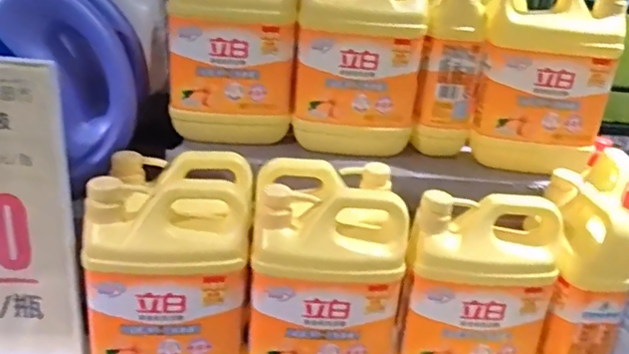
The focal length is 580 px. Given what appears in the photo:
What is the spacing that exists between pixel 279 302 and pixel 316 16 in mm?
322

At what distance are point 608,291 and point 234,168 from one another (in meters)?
0.397

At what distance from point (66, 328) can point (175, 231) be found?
0.183m

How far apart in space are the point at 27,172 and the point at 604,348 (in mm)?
584

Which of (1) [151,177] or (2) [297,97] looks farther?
(2) [297,97]

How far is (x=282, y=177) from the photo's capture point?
61.1 cm

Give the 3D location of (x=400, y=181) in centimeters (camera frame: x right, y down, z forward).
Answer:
(10.4, 0.6, 68.9)

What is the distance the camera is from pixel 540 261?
55.2cm

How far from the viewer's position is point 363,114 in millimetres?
691

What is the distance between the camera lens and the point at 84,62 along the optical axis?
2.314 ft

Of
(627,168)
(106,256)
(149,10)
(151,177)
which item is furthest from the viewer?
(149,10)

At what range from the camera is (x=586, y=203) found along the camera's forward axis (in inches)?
23.48

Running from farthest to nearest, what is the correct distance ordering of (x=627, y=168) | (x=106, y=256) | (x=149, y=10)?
(x=149, y=10)
(x=627, y=168)
(x=106, y=256)

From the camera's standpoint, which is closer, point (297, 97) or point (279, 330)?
point (279, 330)

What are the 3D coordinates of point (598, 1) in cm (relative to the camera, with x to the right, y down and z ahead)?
(32.3, -19.9, 64.2)

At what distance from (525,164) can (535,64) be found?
0.443 ft

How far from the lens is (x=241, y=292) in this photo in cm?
55.6

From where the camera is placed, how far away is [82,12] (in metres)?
0.656

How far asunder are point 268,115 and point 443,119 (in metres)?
0.216

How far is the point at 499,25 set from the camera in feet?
2.160

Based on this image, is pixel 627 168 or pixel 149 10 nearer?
pixel 627 168

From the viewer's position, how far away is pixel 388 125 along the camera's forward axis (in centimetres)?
69.9

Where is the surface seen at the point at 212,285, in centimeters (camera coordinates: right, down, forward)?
(-9.3, 10.0, 53.6)
